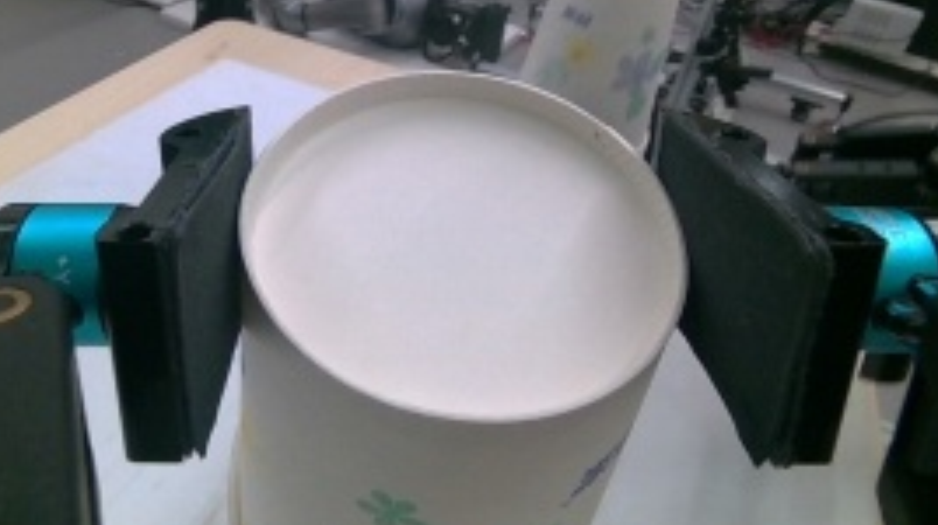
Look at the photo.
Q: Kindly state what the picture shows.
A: The picture shows a robotic gripper with its two fingers on either side of an inverted pale cup decorated with flowers.
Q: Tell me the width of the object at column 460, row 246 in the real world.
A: 52 mm
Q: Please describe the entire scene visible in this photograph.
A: A pale paper cup with printed flower designs is positioned upside down between two black gripper fingers. Another pale, patterned object stands behind it, and a table with a light wooden edge lies beneath. The background contains assorted dark equipment and cables.
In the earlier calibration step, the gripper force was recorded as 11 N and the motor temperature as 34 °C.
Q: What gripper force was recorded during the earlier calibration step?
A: 11 N.
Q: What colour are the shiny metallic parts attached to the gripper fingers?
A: The shiny metallic parts are teal blue.
